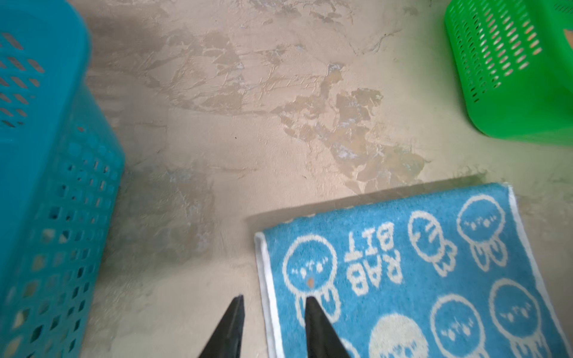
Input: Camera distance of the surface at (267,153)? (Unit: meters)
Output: That's 0.200 m.
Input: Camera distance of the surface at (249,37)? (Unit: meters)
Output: That's 0.235 m.
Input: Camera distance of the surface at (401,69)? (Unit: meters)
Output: That's 0.251 m.
